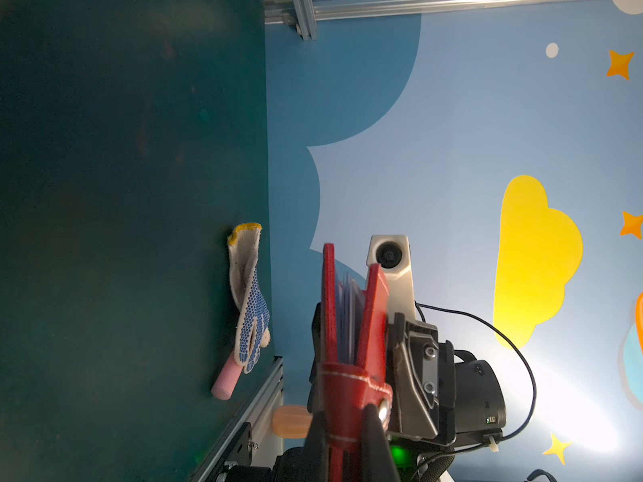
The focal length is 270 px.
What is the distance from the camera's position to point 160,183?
0.261 meters

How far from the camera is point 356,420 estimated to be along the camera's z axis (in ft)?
0.253

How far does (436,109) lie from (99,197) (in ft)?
1.901

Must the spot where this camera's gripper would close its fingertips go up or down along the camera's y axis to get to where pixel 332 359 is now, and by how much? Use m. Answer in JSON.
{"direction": "up", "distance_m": 0.018}

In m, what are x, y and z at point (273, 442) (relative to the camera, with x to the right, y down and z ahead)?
(-0.101, 0.400, 0.559)

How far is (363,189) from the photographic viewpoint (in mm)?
580

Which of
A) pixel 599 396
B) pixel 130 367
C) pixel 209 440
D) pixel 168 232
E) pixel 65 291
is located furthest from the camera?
pixel 599 396

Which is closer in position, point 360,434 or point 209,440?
point 360,434

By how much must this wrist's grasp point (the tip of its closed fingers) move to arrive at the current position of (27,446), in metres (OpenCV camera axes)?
(-0.171, 0.052, 0.063)

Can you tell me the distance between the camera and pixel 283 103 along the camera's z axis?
0.573m

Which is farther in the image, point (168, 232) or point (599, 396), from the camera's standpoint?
point (599, 396)

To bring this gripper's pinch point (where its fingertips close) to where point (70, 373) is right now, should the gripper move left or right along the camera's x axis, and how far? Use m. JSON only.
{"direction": "left", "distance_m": 0.167}

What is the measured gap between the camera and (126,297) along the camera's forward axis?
0.728 ft

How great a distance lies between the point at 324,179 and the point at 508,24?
46.7 cm

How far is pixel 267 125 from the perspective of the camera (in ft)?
1.893

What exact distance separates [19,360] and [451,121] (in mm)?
663

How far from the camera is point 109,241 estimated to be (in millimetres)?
209

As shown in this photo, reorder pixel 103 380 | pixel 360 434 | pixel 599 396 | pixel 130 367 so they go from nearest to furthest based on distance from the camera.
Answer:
1. pixel 360 434
2. pixel 103 380
3. pixel 130 367
4. pixel 599 396

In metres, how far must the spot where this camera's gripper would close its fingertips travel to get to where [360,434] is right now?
0.017

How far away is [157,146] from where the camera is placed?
25.8 centimetres

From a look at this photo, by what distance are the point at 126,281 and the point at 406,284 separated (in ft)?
0.728

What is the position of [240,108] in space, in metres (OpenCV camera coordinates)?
(-0.121, -0.186, 0.427)

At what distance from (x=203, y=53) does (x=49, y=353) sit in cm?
31.2

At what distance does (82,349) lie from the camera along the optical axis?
18.7cm

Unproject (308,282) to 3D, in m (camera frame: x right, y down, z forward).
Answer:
(-0.028, 0.088, 0.598)

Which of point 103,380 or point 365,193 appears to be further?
point 365,193

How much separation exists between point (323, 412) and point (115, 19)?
0.288 metres
